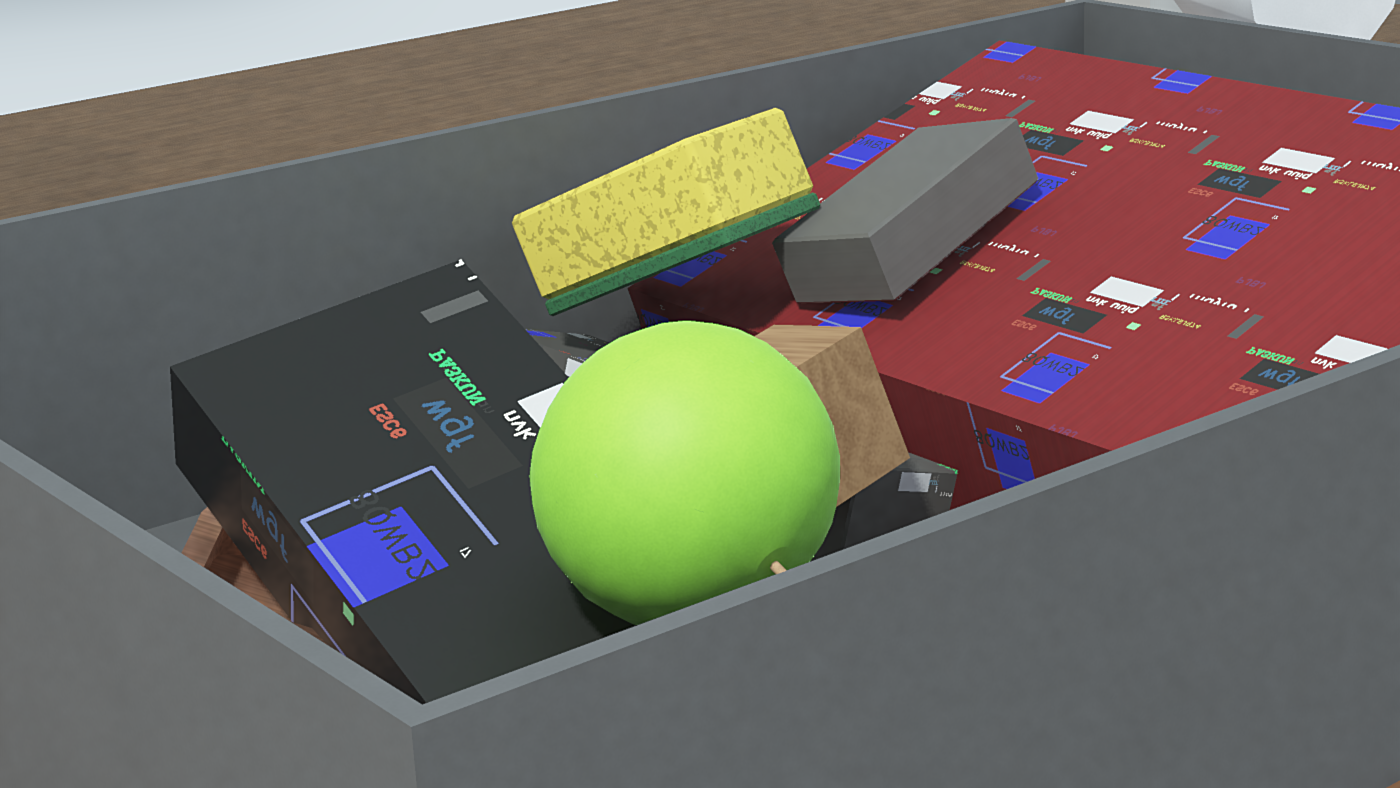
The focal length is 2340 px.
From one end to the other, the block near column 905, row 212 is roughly 3.9 inches.
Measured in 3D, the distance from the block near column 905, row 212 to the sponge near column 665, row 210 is 3.2 inches.
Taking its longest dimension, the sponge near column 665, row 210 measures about 4.0 inches.
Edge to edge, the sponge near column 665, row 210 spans 1.5 inches.
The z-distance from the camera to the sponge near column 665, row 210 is 30.8 inches.
